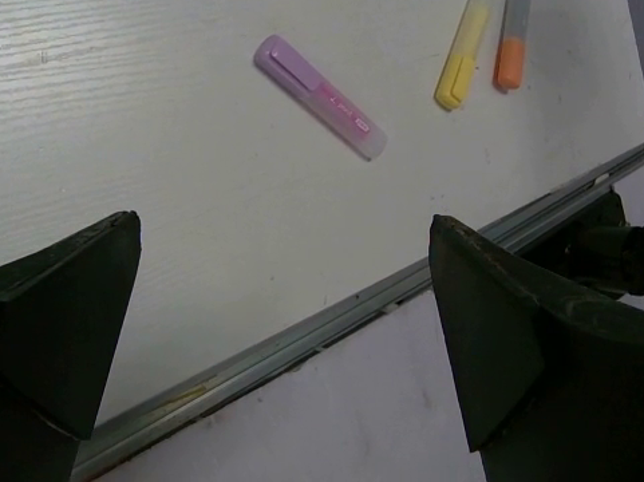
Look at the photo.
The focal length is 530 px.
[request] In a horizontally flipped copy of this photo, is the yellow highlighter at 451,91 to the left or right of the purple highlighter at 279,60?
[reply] left
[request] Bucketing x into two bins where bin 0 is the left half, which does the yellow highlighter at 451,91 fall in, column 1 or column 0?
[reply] column 1
